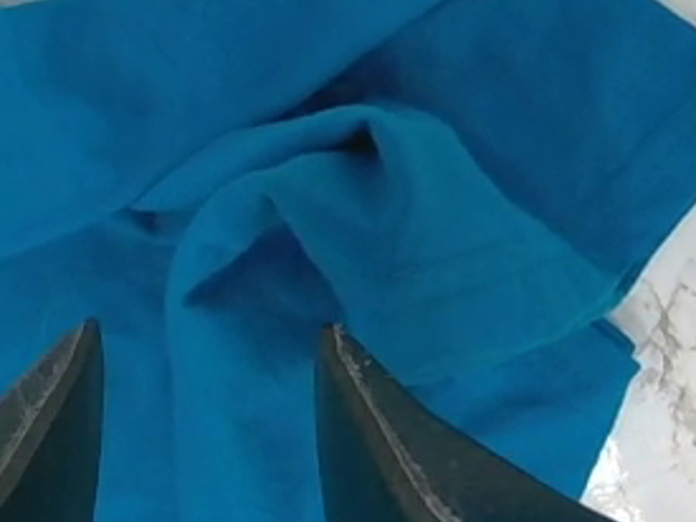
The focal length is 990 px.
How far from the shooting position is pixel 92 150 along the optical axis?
0.25 meters

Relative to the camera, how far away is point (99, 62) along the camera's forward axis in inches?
9.66

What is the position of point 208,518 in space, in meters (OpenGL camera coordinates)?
(-0.037, -0.067, -0.259)

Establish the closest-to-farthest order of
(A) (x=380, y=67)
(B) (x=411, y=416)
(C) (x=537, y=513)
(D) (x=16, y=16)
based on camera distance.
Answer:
(C) (x=537, y=513)
(B) (x=411, y=416)
(D) (x=16, y=16)
(A) (x=380, y=67)

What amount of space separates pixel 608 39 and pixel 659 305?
73mm

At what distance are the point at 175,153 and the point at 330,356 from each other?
129mm

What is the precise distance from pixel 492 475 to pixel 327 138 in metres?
0.16

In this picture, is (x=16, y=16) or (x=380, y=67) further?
(x=380, y=67)

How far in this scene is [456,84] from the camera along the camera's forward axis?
0.27 metres

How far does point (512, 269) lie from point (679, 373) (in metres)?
0.07

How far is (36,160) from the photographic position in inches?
9.79

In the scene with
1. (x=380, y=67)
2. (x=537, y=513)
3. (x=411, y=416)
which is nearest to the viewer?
(x=537, y=513)

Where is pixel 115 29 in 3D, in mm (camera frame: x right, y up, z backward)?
(-60, 59, -246)

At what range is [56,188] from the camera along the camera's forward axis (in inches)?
9.88

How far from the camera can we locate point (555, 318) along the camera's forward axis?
26.0 centimetres

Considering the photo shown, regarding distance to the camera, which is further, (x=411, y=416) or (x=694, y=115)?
(x=694, y=115)

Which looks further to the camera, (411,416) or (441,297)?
(441,297)

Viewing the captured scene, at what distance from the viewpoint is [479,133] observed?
273 mm

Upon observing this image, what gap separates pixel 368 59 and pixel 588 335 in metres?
0.09

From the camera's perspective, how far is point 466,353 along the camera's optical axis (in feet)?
0.84

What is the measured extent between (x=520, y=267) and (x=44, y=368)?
0.503ft

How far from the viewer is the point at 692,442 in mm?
287

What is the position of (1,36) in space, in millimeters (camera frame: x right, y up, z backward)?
(-88, 57, -241)
